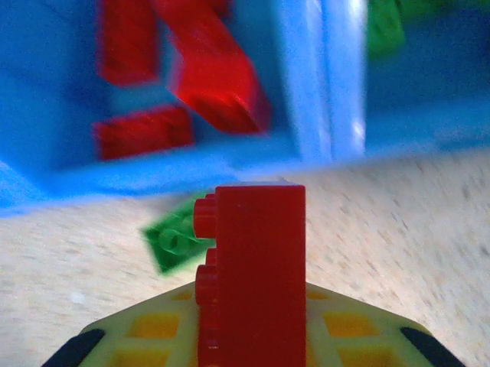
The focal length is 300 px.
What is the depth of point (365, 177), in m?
0.171
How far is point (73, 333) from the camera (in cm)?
20.8
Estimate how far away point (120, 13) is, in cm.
19.0
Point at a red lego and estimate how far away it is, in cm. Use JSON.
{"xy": [253, 321], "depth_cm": 6.4}
